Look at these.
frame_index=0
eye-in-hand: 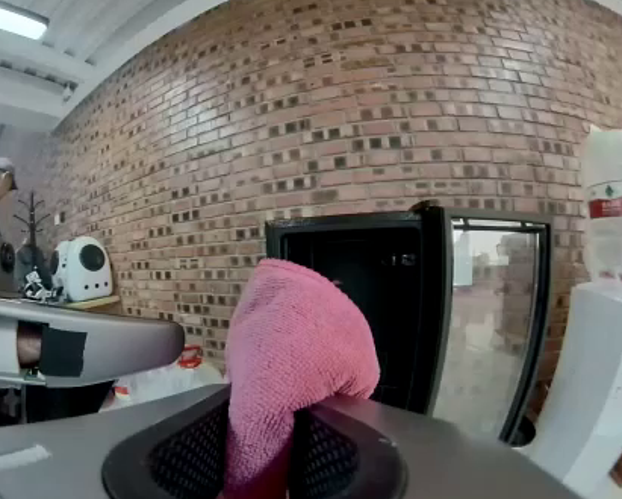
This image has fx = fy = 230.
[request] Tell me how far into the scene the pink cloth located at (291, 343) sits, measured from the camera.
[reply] It's about 8.8 cm away.
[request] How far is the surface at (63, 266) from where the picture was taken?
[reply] I'd say 91.0 cm.
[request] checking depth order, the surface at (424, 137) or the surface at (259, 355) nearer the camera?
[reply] Going with the surface at (259, 355).
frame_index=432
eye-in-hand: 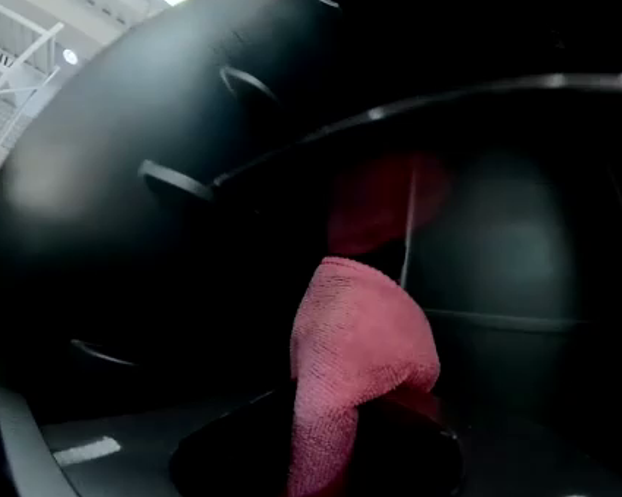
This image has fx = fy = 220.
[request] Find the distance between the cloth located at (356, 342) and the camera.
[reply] It's roughly 8.2 cm from the lens.
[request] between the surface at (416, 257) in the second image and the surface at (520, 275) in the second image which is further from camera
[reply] The surface at (416, 257) in the second image is the more distant one.
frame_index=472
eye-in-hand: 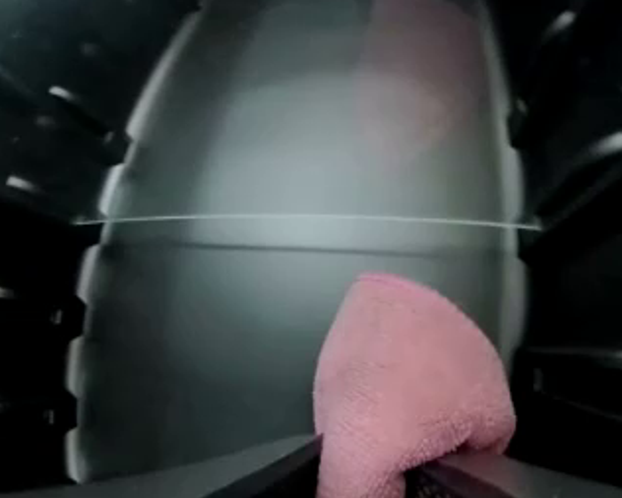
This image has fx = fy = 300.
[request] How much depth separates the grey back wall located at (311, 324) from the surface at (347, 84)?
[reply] Close to 4.7 cm.
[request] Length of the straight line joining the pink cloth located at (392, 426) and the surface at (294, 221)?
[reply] They're about 13.1 cm apart.
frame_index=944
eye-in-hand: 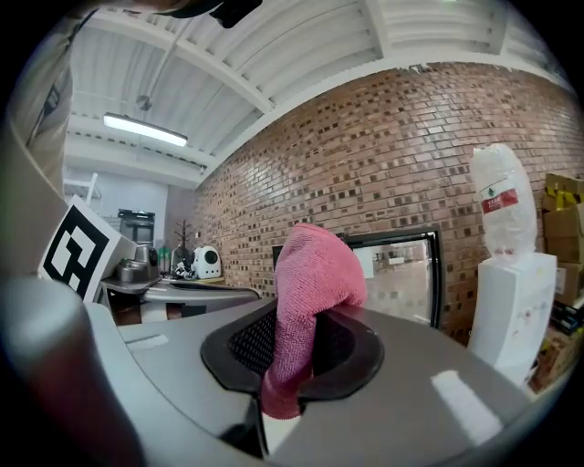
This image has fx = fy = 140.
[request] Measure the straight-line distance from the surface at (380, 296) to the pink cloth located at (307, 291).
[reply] Looks like 51.6 cm.
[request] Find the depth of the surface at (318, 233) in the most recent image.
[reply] I'd say 10.7 cm.
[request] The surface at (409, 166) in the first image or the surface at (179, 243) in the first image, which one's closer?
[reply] It looks like the surface at (409, 166) in the first image is nearer.
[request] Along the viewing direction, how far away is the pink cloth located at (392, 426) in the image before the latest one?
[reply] That's 7.3 cm.
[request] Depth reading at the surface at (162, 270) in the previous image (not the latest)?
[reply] Roughly 19.0 cm from the viewpoint.
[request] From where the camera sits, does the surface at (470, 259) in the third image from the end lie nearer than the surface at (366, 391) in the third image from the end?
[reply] Nope
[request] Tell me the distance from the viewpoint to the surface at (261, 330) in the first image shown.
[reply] Roughly 9.1 cm from the viewpoint.
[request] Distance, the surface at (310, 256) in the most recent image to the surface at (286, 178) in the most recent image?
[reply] Looks like 119.8 cm.
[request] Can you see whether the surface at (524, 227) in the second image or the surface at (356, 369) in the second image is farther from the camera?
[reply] It's the surface at (524, 227) in the second image.
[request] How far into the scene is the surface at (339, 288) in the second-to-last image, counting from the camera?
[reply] I'd estimate 16.0 cm.
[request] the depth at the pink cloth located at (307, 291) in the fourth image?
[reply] About 8.3 cm from the camera.
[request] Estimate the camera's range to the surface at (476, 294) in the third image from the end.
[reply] That's 20.2 cm.
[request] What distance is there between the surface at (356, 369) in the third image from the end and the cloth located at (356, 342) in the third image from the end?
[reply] Approximately 1.1 cm.
